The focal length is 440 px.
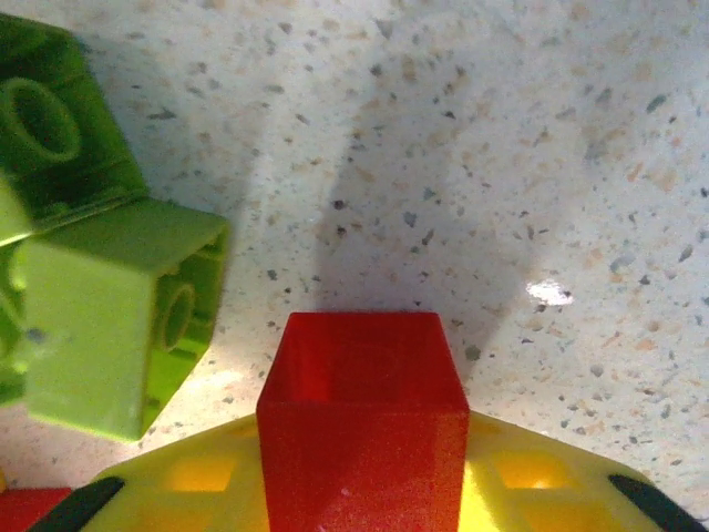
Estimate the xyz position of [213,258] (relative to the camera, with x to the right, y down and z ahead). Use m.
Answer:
(-0.029, -0.002, 0.087)

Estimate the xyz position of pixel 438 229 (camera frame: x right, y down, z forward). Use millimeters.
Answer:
(17, -8, 87)

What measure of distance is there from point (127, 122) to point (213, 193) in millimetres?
21

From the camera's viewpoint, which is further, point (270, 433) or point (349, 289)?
point (349, 289)

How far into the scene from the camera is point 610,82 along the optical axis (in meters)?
0.08

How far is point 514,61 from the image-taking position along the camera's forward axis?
2.99 inches

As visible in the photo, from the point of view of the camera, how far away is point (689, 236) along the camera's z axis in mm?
85

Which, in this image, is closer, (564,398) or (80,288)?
(80,288)

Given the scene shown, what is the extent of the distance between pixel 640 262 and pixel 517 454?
48 mm

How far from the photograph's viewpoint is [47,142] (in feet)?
0.23

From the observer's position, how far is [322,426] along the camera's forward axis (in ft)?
0.23

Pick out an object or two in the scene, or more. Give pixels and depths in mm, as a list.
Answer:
- red lego (360, 378): 73 mm

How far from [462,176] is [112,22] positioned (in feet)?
0.23

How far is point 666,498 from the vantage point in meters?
0.06

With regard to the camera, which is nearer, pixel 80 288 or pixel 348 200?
pixel 80 288

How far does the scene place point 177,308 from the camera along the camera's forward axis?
0.257 ft

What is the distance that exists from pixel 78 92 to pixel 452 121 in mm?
68

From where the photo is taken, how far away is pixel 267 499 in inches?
2.78
